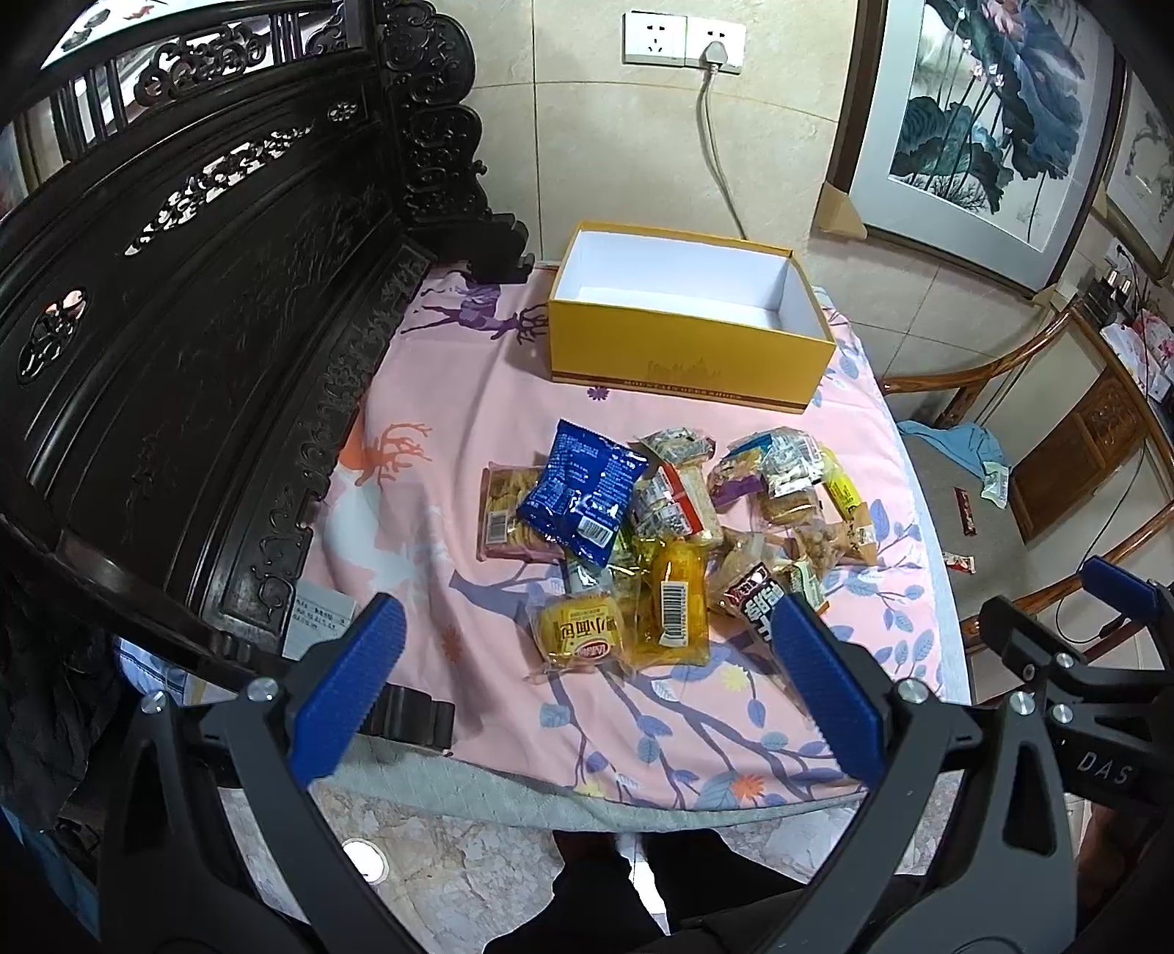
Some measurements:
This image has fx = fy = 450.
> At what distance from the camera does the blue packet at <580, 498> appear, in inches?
15.7
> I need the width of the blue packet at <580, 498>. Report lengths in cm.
8.5
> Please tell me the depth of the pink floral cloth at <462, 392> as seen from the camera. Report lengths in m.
0.545
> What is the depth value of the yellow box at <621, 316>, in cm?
45.9
